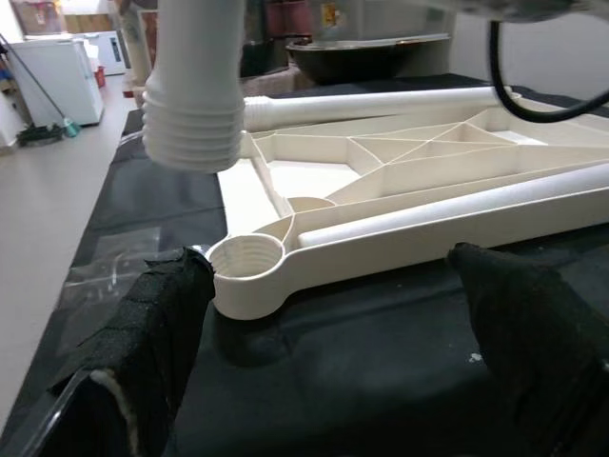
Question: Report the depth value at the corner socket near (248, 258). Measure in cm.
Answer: 26.6 cm

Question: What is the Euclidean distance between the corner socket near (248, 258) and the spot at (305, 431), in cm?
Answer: 11.8 cm

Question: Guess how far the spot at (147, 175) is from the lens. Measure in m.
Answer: 0.483 m

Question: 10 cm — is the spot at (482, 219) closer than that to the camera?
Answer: No

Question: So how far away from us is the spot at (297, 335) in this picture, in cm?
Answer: 23.7 cm

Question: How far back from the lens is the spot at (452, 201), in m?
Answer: 0.300 m

